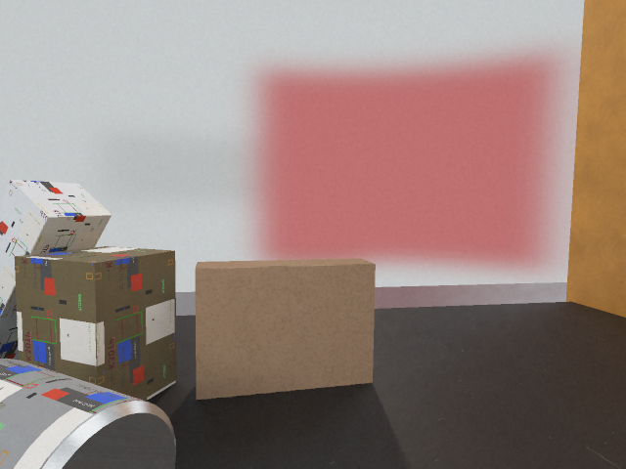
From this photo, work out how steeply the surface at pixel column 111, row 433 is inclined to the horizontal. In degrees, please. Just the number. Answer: 90
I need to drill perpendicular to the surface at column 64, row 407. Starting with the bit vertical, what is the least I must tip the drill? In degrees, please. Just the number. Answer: 11
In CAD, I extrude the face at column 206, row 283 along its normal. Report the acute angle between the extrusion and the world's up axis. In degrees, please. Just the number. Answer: 90
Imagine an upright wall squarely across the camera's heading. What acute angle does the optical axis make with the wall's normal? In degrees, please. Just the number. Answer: 4
